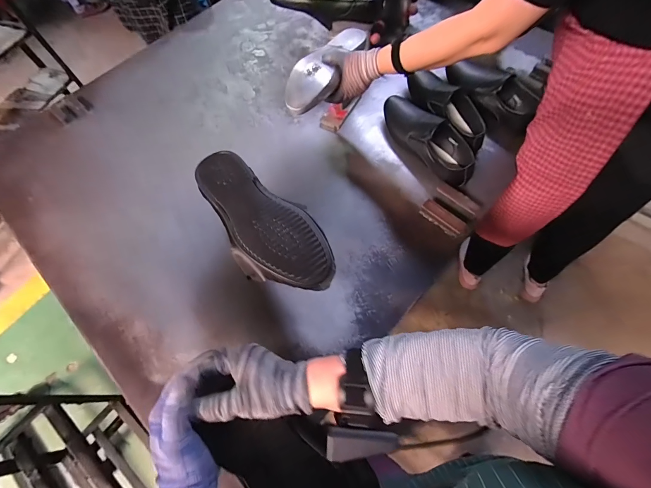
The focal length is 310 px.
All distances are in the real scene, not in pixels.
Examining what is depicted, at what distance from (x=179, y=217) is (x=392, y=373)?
649mm

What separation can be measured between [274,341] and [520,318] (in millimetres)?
1193

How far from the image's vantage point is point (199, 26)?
3.551 feet

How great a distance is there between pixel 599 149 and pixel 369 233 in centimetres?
45.8

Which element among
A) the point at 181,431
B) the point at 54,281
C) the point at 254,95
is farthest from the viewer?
the point at 254,95

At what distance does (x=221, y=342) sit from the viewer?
62.0 cm

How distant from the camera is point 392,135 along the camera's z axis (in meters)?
0.788

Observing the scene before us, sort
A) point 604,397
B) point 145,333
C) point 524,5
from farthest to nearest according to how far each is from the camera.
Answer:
1. point 145,333
2. point 524,5
3. point 604,397

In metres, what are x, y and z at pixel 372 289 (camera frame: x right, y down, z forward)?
(0.098, 0.096, 0.641)

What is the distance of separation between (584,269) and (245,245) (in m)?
1.485

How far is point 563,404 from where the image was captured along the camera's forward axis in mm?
208

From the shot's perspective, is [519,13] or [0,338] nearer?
[519,13]

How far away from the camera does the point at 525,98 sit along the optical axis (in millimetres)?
773

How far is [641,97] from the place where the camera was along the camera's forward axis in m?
0.493

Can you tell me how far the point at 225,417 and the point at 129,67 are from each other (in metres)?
1.185

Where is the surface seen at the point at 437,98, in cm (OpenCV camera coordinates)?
(27.5, -35.6, 75.0)

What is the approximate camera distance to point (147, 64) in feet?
3.343

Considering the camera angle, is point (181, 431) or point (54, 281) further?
point (54, 281)

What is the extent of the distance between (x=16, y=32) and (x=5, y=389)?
1602mm

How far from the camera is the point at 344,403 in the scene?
30.7cm

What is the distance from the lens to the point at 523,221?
31.72 inches

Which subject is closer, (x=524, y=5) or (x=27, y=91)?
(x=524, y=5)

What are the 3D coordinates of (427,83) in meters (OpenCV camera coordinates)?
(0.262, -0.412, 0.789)
